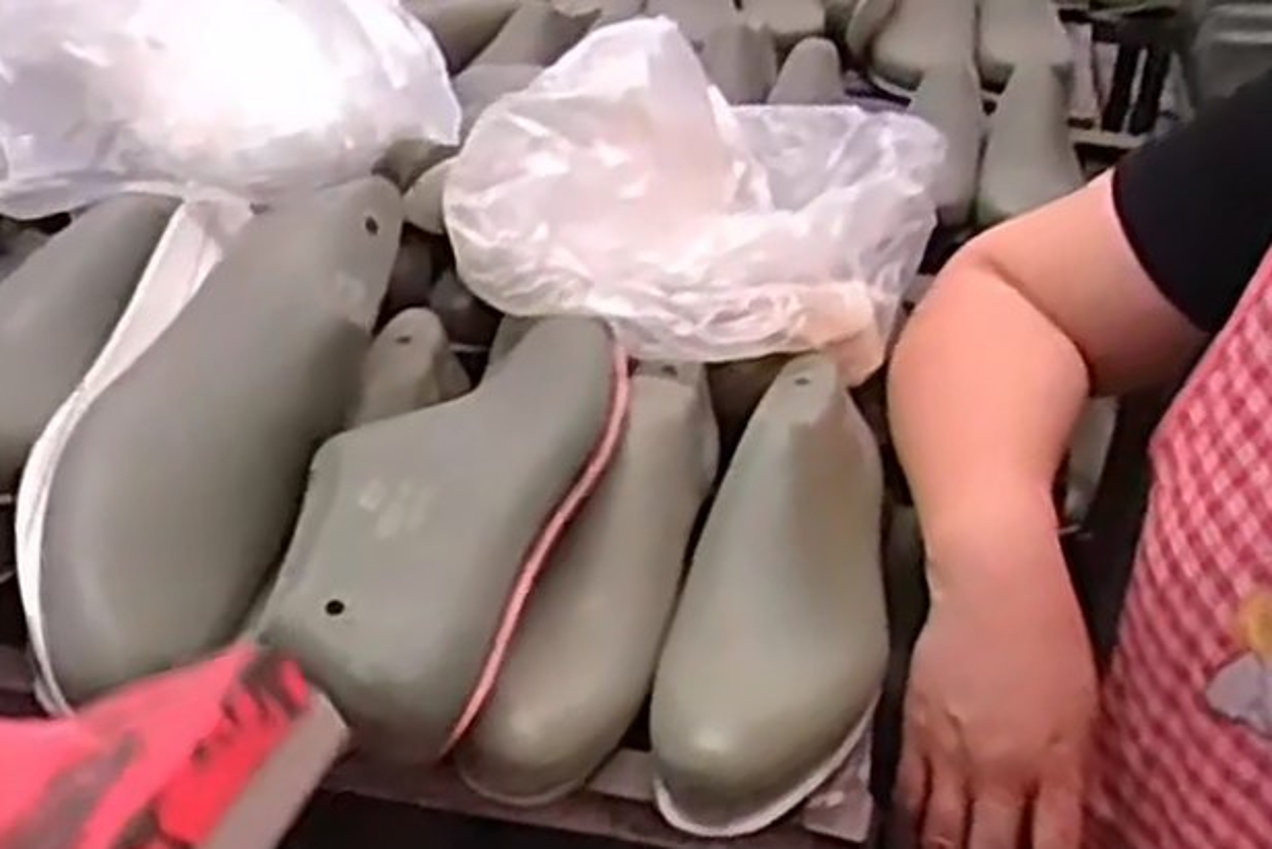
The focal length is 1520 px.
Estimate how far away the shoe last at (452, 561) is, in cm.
65.8
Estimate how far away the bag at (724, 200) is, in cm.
81.4
